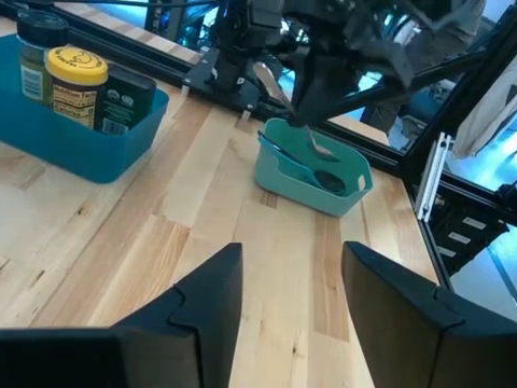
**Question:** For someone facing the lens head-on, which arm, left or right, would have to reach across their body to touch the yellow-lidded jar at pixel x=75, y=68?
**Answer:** left

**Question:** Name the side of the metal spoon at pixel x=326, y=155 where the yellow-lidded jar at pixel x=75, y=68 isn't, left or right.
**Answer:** right

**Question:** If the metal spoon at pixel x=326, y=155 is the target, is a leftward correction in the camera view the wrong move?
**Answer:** yes

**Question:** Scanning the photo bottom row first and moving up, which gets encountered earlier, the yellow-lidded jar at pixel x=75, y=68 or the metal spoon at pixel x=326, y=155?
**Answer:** the metal spoon

